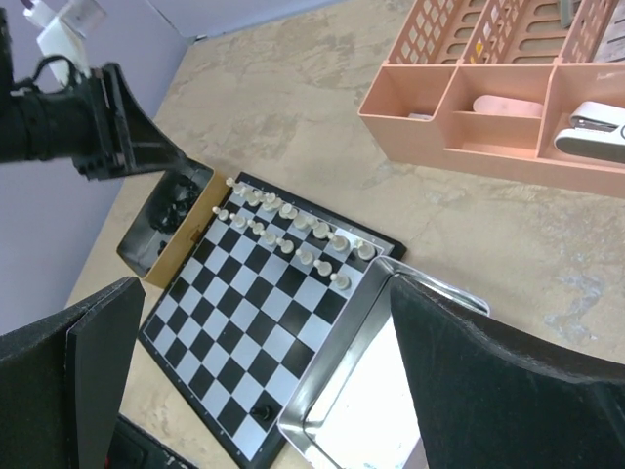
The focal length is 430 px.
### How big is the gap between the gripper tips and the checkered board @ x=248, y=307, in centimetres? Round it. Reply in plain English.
Approximately 37 cm.

